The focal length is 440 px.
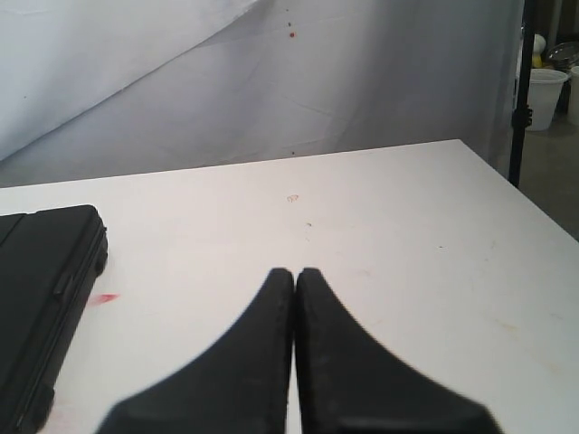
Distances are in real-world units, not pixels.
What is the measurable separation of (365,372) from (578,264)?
0.468 metres

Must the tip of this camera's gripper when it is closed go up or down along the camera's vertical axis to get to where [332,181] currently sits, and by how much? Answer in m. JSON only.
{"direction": "up", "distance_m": 0.059}

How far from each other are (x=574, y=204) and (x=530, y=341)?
2064 mm

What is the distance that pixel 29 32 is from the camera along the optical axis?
2.775 ft

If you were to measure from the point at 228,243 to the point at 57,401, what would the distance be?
0.229 metres

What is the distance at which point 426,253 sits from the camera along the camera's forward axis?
476 mm

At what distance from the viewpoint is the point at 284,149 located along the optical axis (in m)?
1.038

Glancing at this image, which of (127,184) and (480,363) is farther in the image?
(127,184)

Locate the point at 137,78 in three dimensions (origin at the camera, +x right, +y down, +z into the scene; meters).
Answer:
(-0.308, -0.246, 0.917)

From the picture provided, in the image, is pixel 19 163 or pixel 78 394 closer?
pixel 78 394

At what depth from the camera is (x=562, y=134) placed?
9.249ft

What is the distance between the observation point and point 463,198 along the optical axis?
0.571m

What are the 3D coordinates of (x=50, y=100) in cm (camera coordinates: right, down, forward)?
(-48.3, -19.8, 91.1)

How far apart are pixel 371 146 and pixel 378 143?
19 millimetres

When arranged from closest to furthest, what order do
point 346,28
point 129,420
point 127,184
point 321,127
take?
point 129,420 → point 127,184 → point 346,28 → point 321,127

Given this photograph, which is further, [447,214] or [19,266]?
[447,214]

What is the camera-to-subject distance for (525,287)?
16.54 inches

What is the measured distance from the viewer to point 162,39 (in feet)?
2.914

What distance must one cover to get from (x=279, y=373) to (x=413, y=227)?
478 mm

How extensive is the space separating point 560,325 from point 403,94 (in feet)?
2.354

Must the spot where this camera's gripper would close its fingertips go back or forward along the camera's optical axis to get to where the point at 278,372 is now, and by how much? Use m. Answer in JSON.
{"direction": "back", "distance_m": 0.052}

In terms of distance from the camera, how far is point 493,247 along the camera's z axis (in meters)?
0.477

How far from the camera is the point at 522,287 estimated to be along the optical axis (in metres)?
0.420

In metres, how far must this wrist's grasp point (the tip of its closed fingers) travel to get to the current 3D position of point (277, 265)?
0.357

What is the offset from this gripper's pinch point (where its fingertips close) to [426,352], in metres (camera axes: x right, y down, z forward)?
(0.110, 0.090, 0.243)

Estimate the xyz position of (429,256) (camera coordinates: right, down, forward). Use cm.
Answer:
(14.8, 6.1, 47.1)

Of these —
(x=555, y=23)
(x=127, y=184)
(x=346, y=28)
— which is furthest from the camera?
(x=555, y=23)
